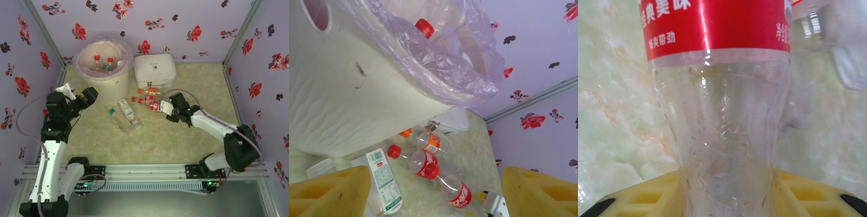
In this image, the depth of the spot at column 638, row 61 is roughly 5.6 in.
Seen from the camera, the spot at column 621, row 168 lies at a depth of 5.4 in.
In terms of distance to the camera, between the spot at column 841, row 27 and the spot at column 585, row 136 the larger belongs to the spot at column 841, row 27.
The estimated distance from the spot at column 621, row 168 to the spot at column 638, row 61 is 3.4 in.
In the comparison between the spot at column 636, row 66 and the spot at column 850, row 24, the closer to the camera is the spot at column 636, row 66.
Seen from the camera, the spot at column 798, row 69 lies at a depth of 8.5 in.
